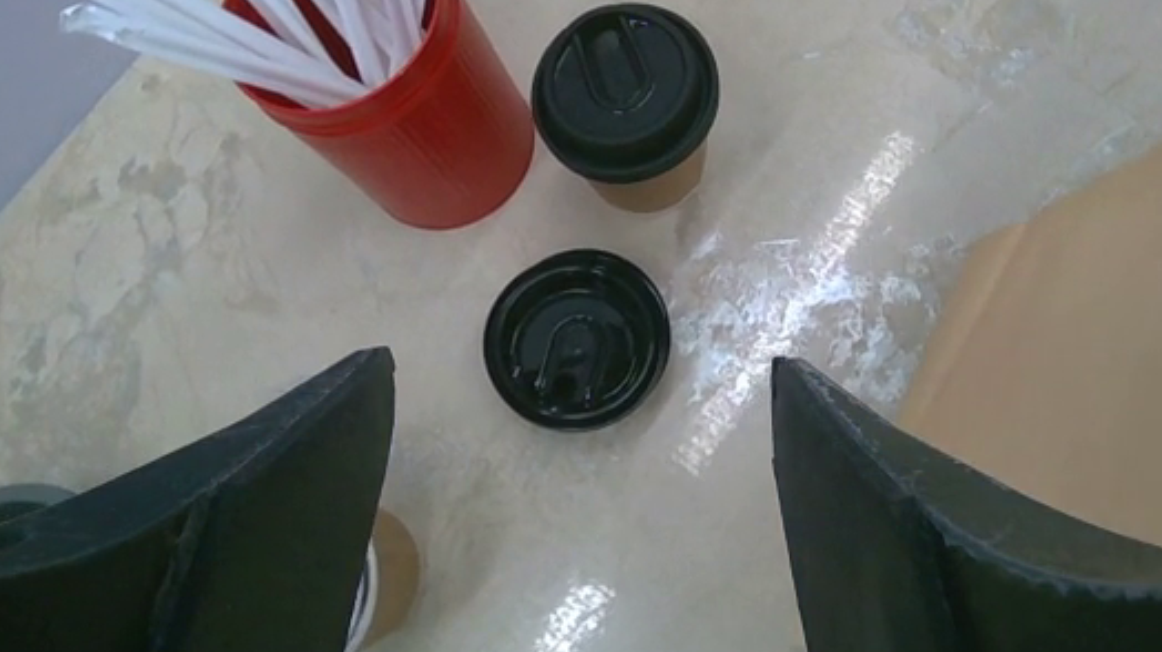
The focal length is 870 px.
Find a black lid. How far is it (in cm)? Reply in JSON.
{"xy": [579, 329], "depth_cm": 43.8}
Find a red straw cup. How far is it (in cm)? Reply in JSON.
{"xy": [437, 145], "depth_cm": 41.3}
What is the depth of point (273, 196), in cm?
52.3
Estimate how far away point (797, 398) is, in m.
0.13
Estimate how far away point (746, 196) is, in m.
0.48
